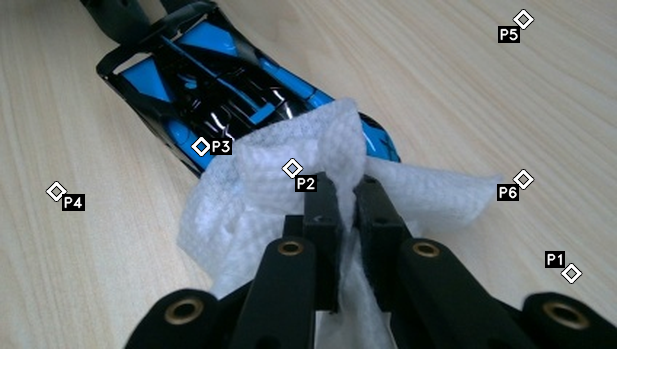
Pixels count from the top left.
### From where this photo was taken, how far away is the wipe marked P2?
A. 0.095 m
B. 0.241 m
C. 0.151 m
A.

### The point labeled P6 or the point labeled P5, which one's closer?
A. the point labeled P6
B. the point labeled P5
A.

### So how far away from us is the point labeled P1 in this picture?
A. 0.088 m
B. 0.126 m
B.

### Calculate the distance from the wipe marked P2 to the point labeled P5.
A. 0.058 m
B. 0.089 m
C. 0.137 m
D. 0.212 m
D.

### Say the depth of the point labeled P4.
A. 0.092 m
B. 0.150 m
B.

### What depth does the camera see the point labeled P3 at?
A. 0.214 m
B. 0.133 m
B.

